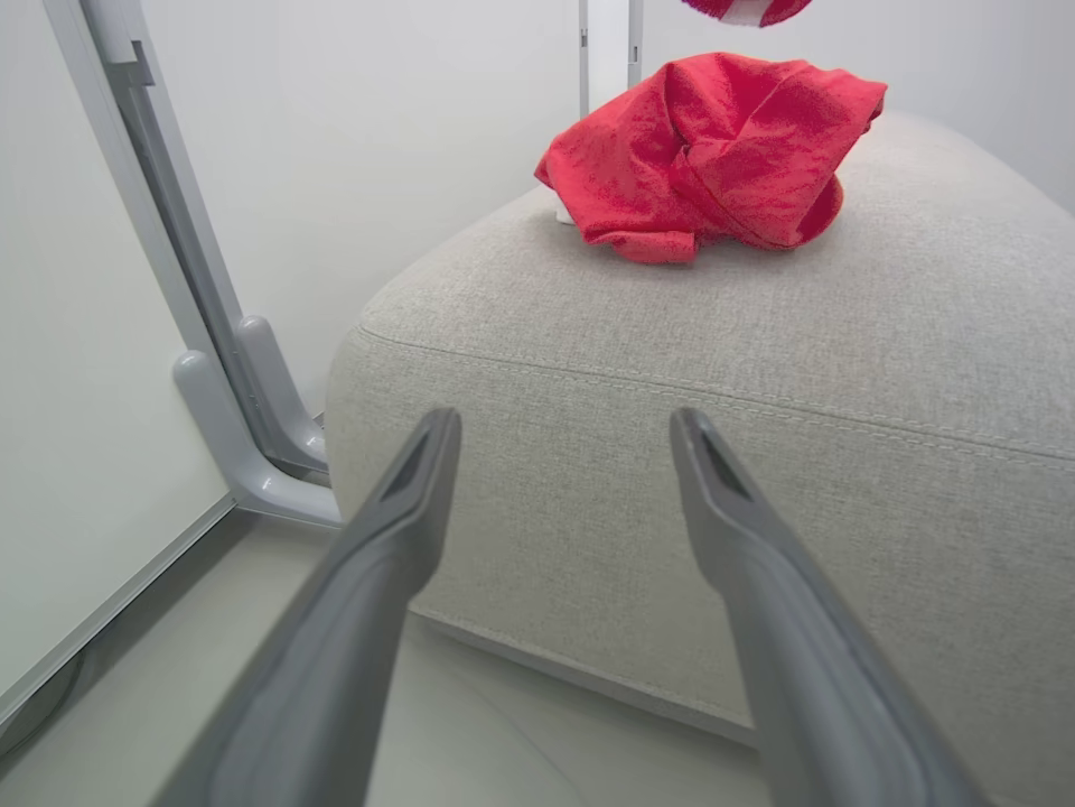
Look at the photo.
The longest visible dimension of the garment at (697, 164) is 203 mm.
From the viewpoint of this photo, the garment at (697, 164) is 318 mm away.
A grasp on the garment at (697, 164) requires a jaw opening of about 115 mm.
